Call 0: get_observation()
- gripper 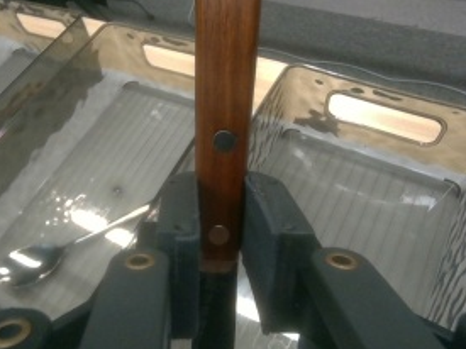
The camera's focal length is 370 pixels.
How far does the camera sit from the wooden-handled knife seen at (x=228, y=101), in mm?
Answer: I'd estimate 80 millimetres.
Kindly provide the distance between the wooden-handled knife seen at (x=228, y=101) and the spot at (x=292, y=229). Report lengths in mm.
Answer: I get 30 millimetres.
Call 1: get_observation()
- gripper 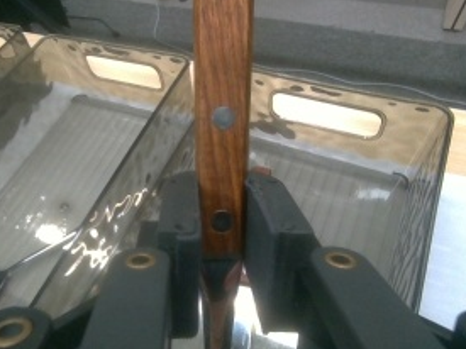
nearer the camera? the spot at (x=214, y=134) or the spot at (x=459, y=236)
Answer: The spot at (x=214, y=134) is closer to the camera.
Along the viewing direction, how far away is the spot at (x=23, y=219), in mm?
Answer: About 303 millimetres from the camera.
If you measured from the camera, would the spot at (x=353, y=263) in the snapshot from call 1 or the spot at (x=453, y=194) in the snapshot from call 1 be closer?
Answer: The spot at (x=353, y=263) in the snapshot from call 1.
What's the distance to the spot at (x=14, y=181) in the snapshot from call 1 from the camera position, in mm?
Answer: Around 326 millimetres.
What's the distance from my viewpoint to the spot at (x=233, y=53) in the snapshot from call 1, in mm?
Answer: Depth: 78 millimetres.
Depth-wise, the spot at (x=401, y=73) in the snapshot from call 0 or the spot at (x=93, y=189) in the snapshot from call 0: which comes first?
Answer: It's the spot at (x=93, y=189) in the snapshot from call 0.
